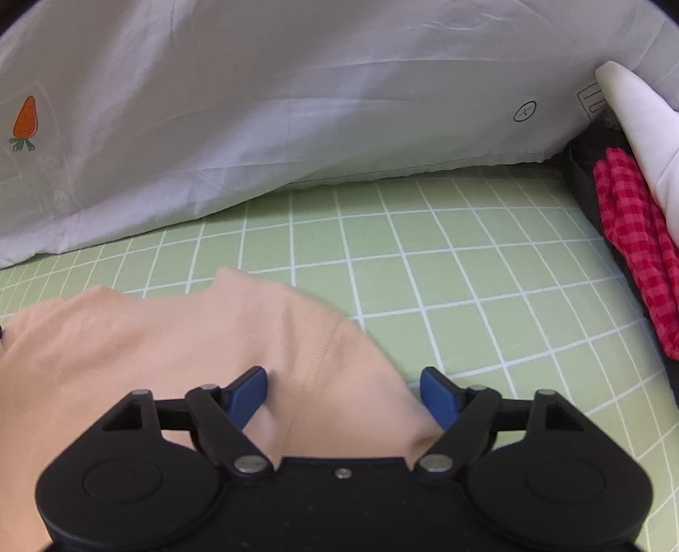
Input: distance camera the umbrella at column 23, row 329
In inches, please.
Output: not found
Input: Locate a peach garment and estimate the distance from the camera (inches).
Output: column 178, row 340, 6.1 in
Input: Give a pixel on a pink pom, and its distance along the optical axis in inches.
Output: not found
